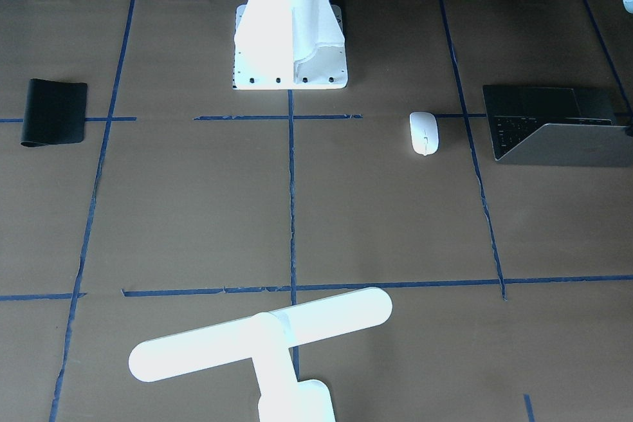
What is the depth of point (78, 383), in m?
0.75
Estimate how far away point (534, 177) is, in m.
0.96
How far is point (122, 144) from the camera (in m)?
0.95
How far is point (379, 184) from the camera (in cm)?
93.4
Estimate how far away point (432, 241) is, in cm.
88.8
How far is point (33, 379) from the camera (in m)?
0.75
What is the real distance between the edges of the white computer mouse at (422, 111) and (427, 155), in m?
0.11
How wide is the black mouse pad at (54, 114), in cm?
13.2
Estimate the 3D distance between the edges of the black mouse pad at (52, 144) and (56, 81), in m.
0.16
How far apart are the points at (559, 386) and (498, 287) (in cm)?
19.8
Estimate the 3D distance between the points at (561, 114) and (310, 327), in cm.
87.4
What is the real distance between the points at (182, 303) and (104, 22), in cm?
75.4
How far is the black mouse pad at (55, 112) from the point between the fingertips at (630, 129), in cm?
114.1
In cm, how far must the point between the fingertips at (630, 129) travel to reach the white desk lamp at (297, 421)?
75.5
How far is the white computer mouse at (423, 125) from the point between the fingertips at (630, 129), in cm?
37.7
